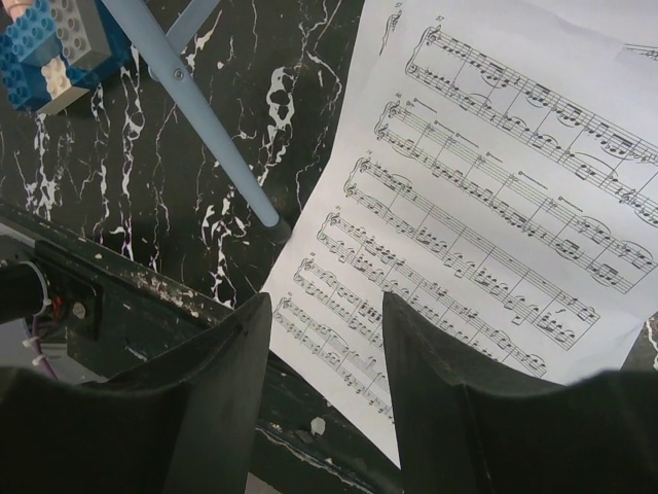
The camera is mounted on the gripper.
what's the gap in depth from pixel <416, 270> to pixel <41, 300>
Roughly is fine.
7 inches more distance.
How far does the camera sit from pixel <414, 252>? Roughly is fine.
The depth is 11 inches.
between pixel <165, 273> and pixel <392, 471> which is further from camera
Pixel <165, 273> is farther.
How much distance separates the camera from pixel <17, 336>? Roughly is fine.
It's about 21 inches away.
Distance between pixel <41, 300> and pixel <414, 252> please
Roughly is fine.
17 inches
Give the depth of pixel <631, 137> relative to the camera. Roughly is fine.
8 inches or so.
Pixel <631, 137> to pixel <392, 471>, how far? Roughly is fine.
Just about 11 inches.
